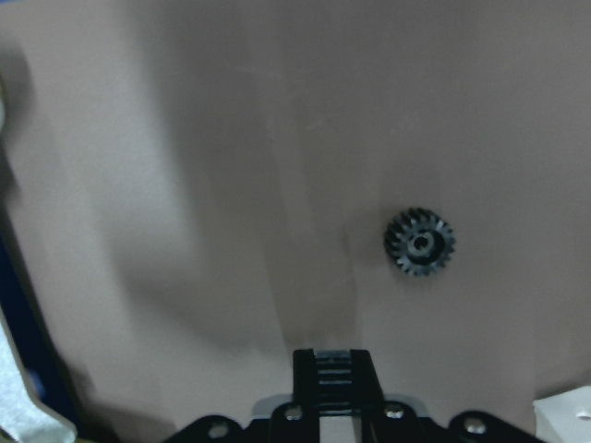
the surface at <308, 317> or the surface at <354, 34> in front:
the surface at <354, 34>
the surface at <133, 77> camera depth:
12.6 centimetres
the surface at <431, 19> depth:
13.0 centimetres
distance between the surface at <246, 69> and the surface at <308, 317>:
8.7 centimetres
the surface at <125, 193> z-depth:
13.6 centimetres
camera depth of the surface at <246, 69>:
12.8 centimetres
